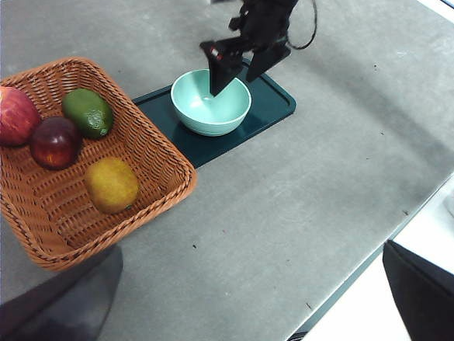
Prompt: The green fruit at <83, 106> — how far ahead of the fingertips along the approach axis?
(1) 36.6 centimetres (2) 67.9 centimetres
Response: (1) 36.6 centimetres

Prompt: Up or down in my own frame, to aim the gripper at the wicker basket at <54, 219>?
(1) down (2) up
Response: (1) down

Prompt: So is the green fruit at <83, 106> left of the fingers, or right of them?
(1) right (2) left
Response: (2) left

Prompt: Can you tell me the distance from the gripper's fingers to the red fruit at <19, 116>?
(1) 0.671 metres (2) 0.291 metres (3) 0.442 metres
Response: (3) 0.442 metres

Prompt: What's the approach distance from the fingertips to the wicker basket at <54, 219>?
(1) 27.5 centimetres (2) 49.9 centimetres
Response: (1) 27.5 centimetres

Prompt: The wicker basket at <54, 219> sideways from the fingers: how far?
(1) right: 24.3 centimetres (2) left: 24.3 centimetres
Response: (2) left: 24.3 centimetres

